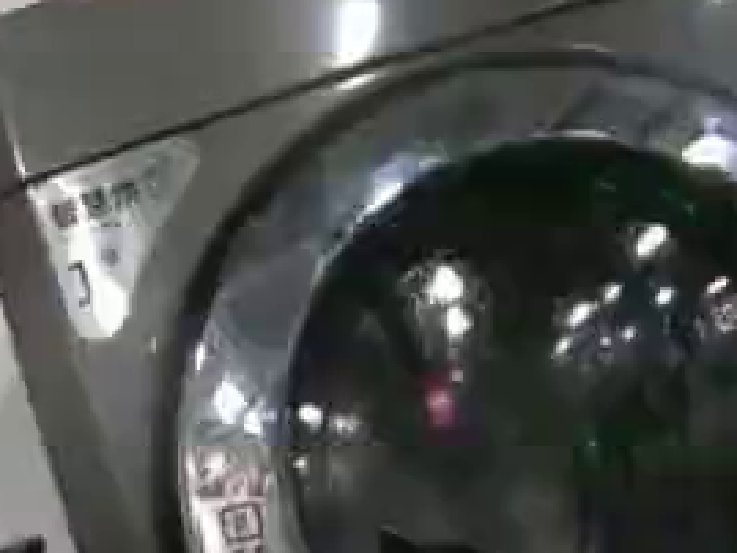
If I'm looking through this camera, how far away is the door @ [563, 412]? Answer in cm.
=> Around 71.7cm
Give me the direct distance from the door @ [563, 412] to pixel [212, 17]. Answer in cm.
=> Around 39.4cm
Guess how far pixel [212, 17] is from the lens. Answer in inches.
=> Around 26.5in
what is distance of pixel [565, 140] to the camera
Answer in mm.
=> Around 698mm
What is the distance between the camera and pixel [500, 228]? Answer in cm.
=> Around 71.0cm
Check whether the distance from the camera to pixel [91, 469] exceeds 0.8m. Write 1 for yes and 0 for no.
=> 0
